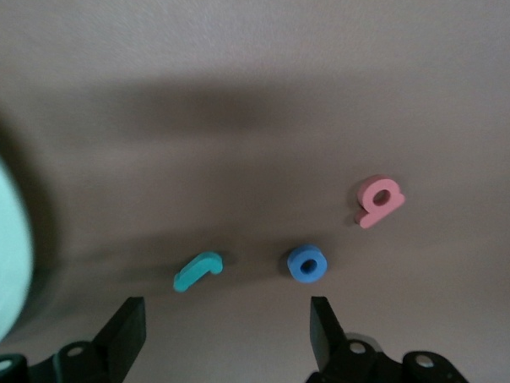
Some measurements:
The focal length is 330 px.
alignment offset from the tool axis to the green plate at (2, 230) - left 11.7cm, then up 3.7cm
the green plate depth along approach from the fingertips - 0.7cm
